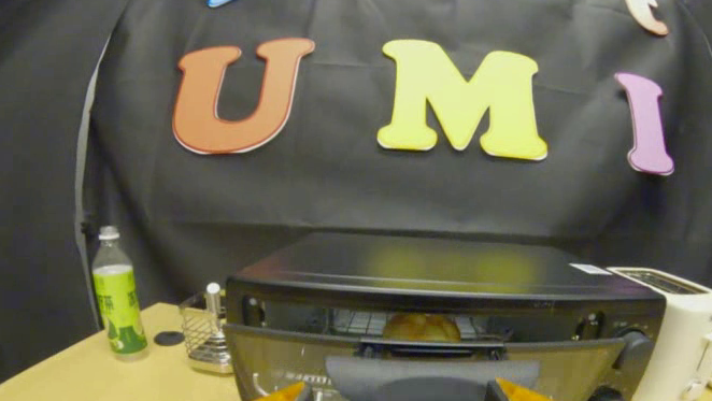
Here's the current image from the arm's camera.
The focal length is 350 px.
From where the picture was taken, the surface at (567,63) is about 65.5 centimetres away.
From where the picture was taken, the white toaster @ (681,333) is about 20.6 centimetres away.
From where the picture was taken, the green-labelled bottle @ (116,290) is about 36.0 centimetres away.
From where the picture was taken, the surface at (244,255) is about 62.6 centimetres away.
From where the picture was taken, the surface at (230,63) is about 69.3 centimetres away.
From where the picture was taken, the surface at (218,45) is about 70.3 centimetres away.
